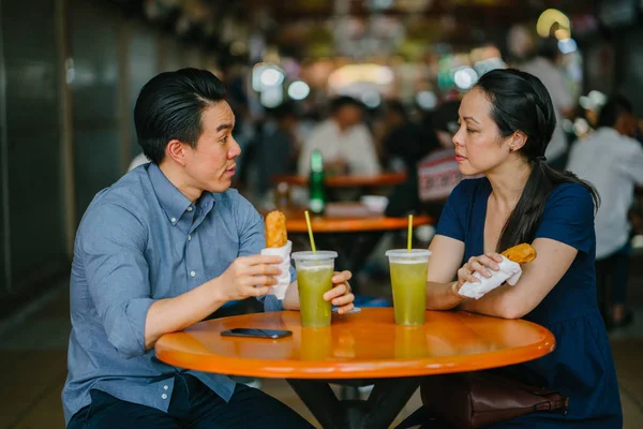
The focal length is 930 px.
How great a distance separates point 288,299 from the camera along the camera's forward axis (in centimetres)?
255

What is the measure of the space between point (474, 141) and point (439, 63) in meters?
33.7

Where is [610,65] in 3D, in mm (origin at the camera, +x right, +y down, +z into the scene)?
(5056, -2599, 16281)

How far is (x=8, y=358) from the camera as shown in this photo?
17.4ft

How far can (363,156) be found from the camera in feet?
31.4

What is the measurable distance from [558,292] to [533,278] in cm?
18

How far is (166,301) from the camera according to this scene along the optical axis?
2186 millimetres

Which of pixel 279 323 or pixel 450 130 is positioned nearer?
pixel 279 323

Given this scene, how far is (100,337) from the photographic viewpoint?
7.83 ft

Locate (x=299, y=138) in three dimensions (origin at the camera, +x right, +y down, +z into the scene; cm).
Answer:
(-38, -132, 1630)

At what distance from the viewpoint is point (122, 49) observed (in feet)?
33.6

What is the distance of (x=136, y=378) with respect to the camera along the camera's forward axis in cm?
238

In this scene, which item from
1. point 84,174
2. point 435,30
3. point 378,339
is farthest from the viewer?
point 435,30

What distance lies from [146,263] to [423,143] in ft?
15.2

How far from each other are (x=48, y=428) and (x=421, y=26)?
21898mm

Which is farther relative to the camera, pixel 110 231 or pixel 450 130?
pixel 450 130

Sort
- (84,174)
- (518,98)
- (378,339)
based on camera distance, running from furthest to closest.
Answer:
1. (84,174)
2. (518,98)
3. (378,339)

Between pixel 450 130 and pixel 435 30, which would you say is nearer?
pixel 450 130

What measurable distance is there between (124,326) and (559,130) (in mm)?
5268

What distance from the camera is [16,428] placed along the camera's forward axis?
4098mm

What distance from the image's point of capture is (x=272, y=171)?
37.7 ft

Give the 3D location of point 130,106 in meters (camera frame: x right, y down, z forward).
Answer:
(-2.21, -1.25, 10.77)

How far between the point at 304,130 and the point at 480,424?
1451cm
